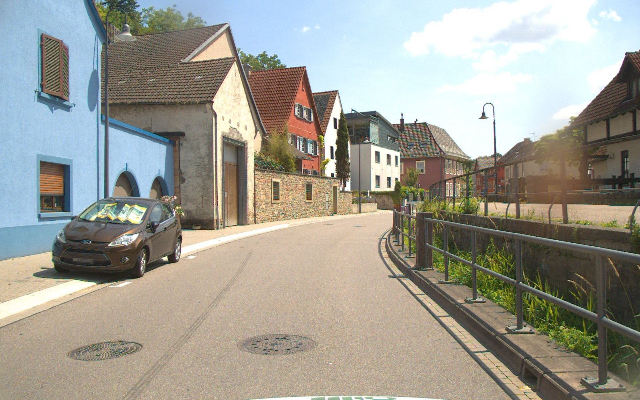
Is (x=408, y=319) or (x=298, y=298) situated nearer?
(x=408, y=319)

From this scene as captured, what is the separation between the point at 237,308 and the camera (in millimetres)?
7553

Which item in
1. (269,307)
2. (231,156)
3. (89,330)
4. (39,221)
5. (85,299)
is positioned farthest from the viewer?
(231,156)

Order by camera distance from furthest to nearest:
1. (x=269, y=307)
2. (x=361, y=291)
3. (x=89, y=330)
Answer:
(x=361, y=291) → (x=269, y=307) → (x=89, y=330)

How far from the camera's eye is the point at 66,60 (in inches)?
582

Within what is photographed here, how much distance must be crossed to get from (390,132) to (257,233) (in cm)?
5035

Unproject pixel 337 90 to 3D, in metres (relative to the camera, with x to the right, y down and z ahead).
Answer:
(1.19, -9.86, 52.35)

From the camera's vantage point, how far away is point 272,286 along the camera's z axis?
9527 mm

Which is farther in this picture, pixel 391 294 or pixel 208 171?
pixel 208 171

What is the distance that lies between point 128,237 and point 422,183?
70918 mm

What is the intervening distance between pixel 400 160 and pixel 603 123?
159 feet

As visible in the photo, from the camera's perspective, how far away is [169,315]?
275 inches

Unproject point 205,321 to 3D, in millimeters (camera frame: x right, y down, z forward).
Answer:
(-1516, 1504, 6830)

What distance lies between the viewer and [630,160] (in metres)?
26.9

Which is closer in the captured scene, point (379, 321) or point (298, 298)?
point (379, 321)

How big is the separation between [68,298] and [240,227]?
1786 cm

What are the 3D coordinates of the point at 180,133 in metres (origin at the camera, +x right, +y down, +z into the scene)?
(-6.58, -2.73, 24.40)

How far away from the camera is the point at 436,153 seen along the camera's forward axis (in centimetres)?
7856

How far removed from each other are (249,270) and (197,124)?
14.0 meters

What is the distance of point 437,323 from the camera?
22.1ft

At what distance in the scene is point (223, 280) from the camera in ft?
33.6

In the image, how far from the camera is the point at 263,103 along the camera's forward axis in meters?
43.1

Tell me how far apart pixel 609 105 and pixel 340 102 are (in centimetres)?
2987
